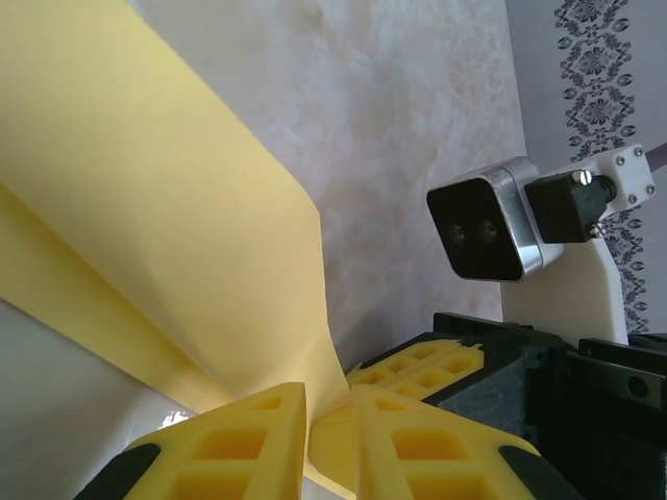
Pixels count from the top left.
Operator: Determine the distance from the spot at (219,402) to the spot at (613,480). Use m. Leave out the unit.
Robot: 0.113
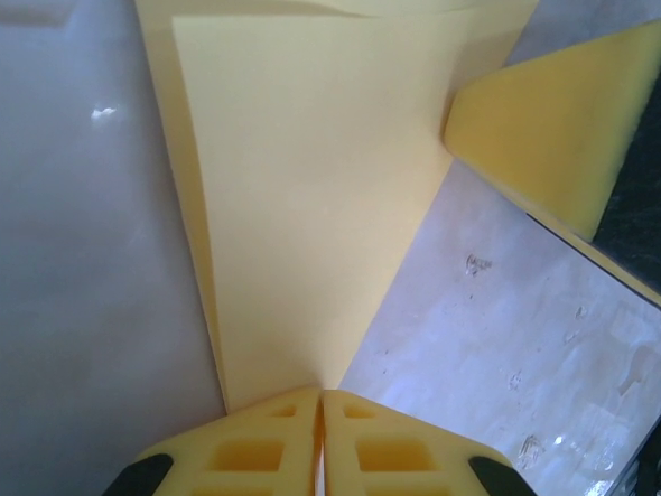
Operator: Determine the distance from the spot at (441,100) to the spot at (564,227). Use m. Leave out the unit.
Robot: 0.042
